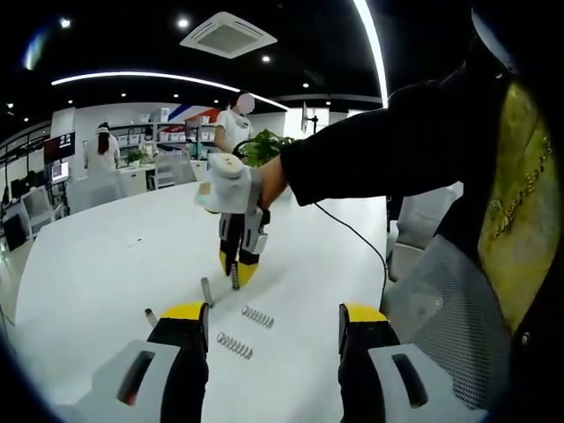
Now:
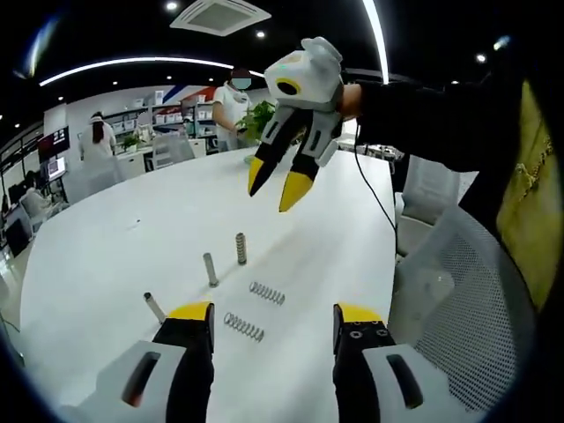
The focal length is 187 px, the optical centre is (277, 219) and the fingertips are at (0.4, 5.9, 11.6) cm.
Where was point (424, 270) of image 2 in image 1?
[411, 296]
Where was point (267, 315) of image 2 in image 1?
[257, 337]
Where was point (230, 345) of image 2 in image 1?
[222, 361]
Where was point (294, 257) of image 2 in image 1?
[286, 285]
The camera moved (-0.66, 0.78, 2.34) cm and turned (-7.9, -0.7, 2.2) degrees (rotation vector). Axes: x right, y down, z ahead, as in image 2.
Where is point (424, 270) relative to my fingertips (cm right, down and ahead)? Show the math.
In image 1: (411, 296)
Lens distortion: too large to triangulate
Estimated depth ≈ 22.7 cm
Right of the camera ≈ 23.9 cm
Down from the camera ≈ 8.4 cm
Offset = (right, down, depth) − fingertips = (23.9, 8.4, 22.7) − (0.4, 5.9, 11.6) = (23.5, 2.5, 11.1) cm
Is that point where the fingertips would close? no
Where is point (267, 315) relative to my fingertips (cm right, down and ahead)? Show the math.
In image 1: (257, 337)
Lens distortion: too large to triangulate
Estimated depth ≈ 22.1 cm
Right of the camera ≈ -1.4 cm
Down from the camera ≈ 12.6 cm
Offset = (right, down, depth) − fingertips = (-1.4, 12.6, 22.1) − (0.4, 5.9, 11.6) = (-1.8, 6.7, 10.5) cm
Is that point where the fingertips would close? no
